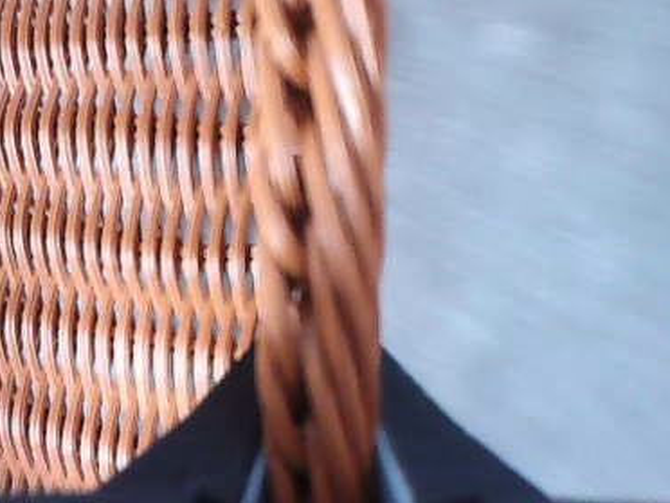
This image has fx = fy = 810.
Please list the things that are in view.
Brown woven wicker object, black gripper parts, pale grey-blue surface
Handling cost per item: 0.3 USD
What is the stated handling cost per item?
The stated handling cost is 0.3 USD per item.
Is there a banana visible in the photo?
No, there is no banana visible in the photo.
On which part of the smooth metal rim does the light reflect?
The rim is braided wicker, not smooth metal.
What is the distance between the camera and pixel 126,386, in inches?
Roughly 7.6 in from the viewpoint.
